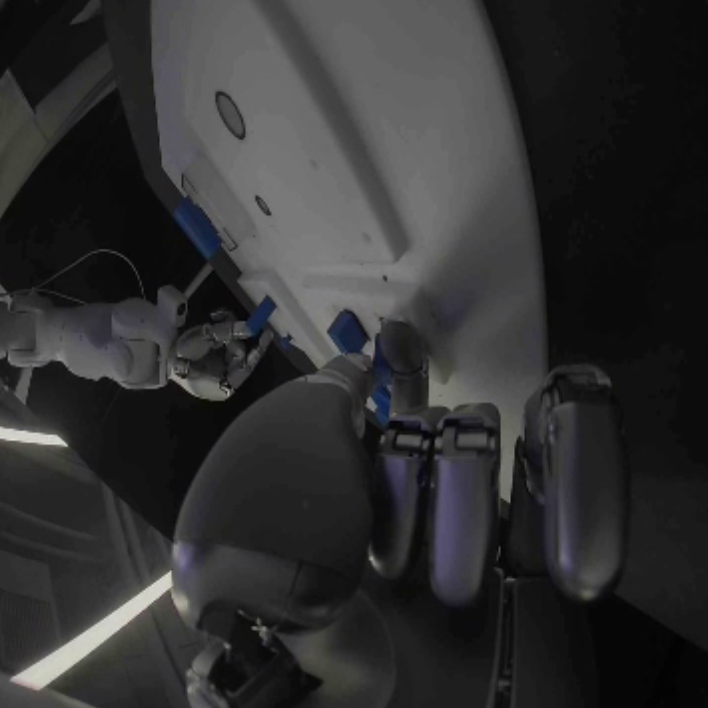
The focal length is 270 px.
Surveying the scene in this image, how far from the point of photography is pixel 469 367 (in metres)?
0.13

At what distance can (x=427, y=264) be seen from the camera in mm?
107

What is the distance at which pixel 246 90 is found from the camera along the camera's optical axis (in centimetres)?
8.7

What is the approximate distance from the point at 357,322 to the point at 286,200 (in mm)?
73

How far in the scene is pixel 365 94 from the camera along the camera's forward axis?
0.07m

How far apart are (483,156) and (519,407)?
0.10 metres

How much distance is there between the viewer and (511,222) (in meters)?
0.07

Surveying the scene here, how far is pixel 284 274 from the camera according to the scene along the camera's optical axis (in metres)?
0.25

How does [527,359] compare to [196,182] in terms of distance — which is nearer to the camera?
[527,359]

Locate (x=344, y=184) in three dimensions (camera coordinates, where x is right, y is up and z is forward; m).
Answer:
(-0.004, 0.049, 0.093)

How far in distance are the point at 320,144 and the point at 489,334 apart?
3.47 inches

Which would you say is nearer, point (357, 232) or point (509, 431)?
point (357, 232)

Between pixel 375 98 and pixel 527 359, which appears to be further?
pixel 527 359

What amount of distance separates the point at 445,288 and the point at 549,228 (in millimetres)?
47

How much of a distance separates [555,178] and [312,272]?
0.16m

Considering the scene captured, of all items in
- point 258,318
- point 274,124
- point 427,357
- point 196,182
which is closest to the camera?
point 274,124

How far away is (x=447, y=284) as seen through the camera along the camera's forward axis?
0.347ft

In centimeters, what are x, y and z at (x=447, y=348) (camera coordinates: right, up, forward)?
(4.8, 0.3, 13.6)

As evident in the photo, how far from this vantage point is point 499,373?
11.8cm

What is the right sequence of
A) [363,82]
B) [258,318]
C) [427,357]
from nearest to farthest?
[363,82]
[427,357]
[258,318]

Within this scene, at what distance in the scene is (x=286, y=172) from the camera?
11.3 centimetres

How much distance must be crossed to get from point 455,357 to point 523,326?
5.0 centimetres

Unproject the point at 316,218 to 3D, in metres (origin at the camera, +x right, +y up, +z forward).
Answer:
(-0.018, 0.051, 0.123)
